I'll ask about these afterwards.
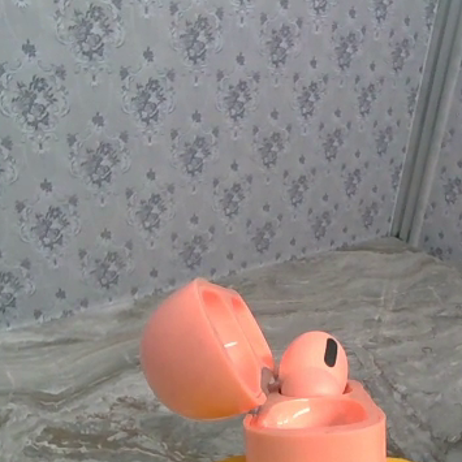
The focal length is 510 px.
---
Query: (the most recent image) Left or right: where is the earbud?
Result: right
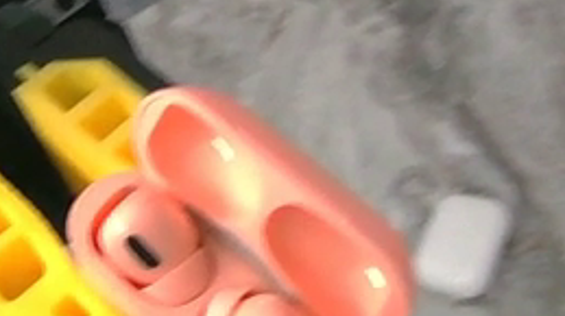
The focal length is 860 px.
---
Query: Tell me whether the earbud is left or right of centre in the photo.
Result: left
